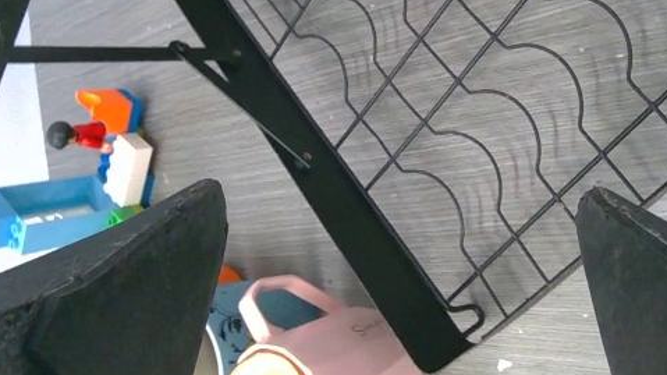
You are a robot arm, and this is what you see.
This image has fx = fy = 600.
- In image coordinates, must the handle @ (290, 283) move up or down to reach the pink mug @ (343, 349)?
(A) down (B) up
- A
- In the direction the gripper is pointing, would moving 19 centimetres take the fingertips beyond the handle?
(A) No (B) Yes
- B
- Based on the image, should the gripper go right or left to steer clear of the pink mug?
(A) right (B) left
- A
